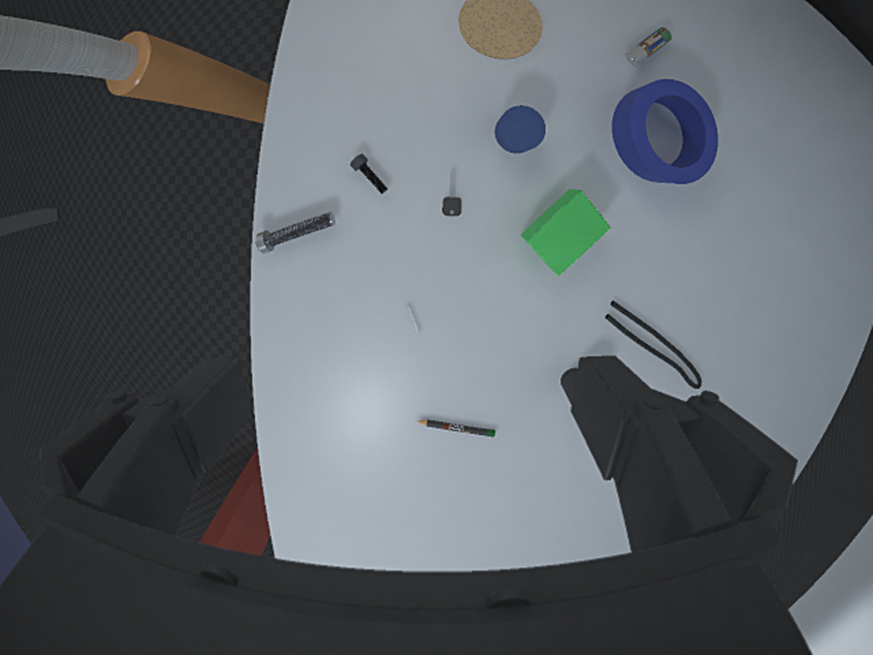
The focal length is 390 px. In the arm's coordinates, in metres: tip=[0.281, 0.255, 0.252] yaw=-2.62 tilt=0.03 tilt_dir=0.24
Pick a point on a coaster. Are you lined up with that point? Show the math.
Coaster: at (501, 27)
Going straight down, the gripper lands at: (439, 231)
Offset right in the picture: about 0.068 m
Offset up in the picture: about 0.222 m
Picture right, in the arm's axes = (cos(yaw), sin(yaw)) = (cos(-2.62), sin(-2.62)) = (-0.867, -0.498)
Picture up, in the arm's axes = (-sin(yaw), cos(yaw)) = (0.498, -0.867)
Move = offset right * picture right + offset up * picture up = 0.068 * (-0.867, -0.498) + 0.222 * (0.498, -0.867) = (0.052, -0.226) m
Target = tip + move = (0.281, 0.255) + (0.052, -0.226) = (0.333, 0.029) m
Length of the move = sqrt(0.052^2 + (-0.226)^2) = 0.232 m
Lined up (within 0.02 m)? 0.232 >= 0.02, so no
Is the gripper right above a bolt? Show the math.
Bolt: at (366, 171)
Going straight down, the gripper lands at: (439, 231)
Offset right in the picture: about -0.073 m
Offset up in the picture: about 0.066 m
Picture right, in the arm's axes = (cos(yaw), sin(yaw)) = (cos(-2.62), sin(-2.62)) = (-0.867, -0.498)
Picture up, in the arm's axes = (-sin(yaw), cos(yaw)) = (0.498, -0.867)
Move = offset right * picture right + offset up * picture up = -0.073 * (-0.867, -0.498) + 0.066 * (0.498, -0.867) = (0.096, -0.021) m
Target = tip + move = (0.281, 0.255) + (0.096, -0.021) = (0.377, 0.234) m
Length of the move = sqrt(0.096^2 + (-0.021)^2) = 0.098 m
Lined up (within 0.02 m)? 0.098 >= 0.02, so no
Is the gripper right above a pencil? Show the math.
Pencil: at (457, 427)
Going straight down, the gripper lands at: (439, 231)
Offset right in the picture: about 0.019 m
Offset up in the picture: about -0.239 m
Picture right, in the arm's axes = (cos(yaw), sin(yaw)) = (cos(-2.62), sin(-2.62)) = (-0.867, -0.498)
Picture up, in the arm's axes = (-sin(yaw), cos(yaw)) = (0.498, -0.867)
Move = offset right * picture right + offset up * picture up = 0.019 * (-0.867, -0.498) + (-0.239) * (0.498, -0.867) = (-0.135, 0.198) m
Target = tip + move = (0.281, 0.255) + (-0.135, 0.198) = (0.146, 0.453) m
Length of the move = sqrt((-0.135)^2 + 0.198^2) = 0.240 m
Lined up (within 0.02 m)? 0.240 >= 0.02, so no
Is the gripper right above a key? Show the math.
Key: at (452, 199)
Going straight down, the gripper lands at: (439, 231)
Offset right in the picture: about 0.014 m
Offset up in the picture: about 0.034 m
Picture right, in the arm's axes = (cos(yaw), sin(yaw)) = (cos(-2.62), sin(-2.62)) = (-0.867, -0.498)
Picture up, in the arm's axes = (-sin(yaw), cos(yaw)) = (0.498, -0.867)
Move = offset right * picture right + offset up * picture up = 0.014 * (-0.867, -0.498) + 0.034 * (0.498, -0.867) = (0.005, -0.036) m
Target = tip + move = (0.281, 0.255) + (0.005, -0.036) = (0.286, 0.219) m
Length of the move = sqrt(0.005^2 + (-0.036)^2) = 0.036 m
Lined up (within 0.02 m)? 0.036 >= 0.02, so no
